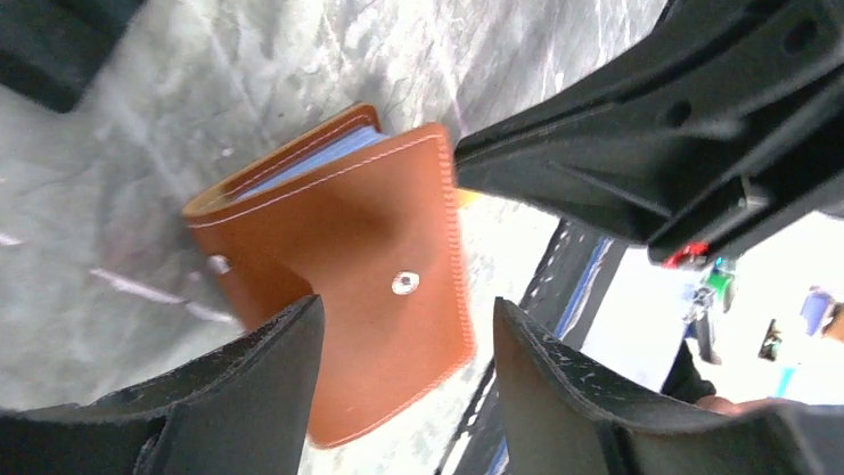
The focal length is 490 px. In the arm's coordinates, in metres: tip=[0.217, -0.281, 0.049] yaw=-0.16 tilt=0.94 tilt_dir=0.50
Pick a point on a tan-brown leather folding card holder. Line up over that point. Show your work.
Tan-brown leather folding card holder: at (329, 223)
Spot straight below the gripper: (363, 287)
Offset right in the picture: about -0.011 m
Offset up in the picture: about 0.025 m
Picture right, in the arm's axes = (cos(yaw), sin(yaw)) = (cos(-0.16), sin(-0.16)) = (0.987, -0.159)
Picture up, in the arm's axes = (-sin(yaw), cos(yaw)) = (0.159, 0.987)
Move = offset right * picture right + offset up * picture up = -0.011 * (0.987, -0.159) + 0.025 * (0.159, 0.987) = (-0.007, 0.026) m
Goal = tip + move = (0.217, -0.281) + (-0.007, 0.026) = (0.210, -0.255) m
Length of the move = sqrt((-0.007)^2 + 0.026^2) = 0.027 m
Lined up to begin with (within 0.02 m)? 0.027 >= 0.02, so no
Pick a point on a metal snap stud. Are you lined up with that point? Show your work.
Metal snap stud: at (406, 280)
Spot straight below the gripper: (363, 287)
Offset right in the picture: about 0.017 m
Offset up in the picture: about -0.002 m
Picture right, in the arm's axes = (cos(yaw), sin(yaw)) = (cos(-0.16), sin(-0.16)) = (0.987, -0.159)
Picture up, in the arm's axes = (-sin(yaw), cos(yaw)) = (0.159, 0.987)
Move = offset right * picture right + offset up * picture up = 0.017 * (0.987, -0.159) + (-0.002) * (0.159, 0.987) = (0.016, -0.005) m
Goal = tip + move = (0.217, -0.281) + (0.016, -0.005) = (0.233, -0.286) m
Length of the move = sqrt(0.016^2 + (-0.005)^2) = 0.017 m
Lined up (within 0.02 m)? 0.017 < 0.02, so yes
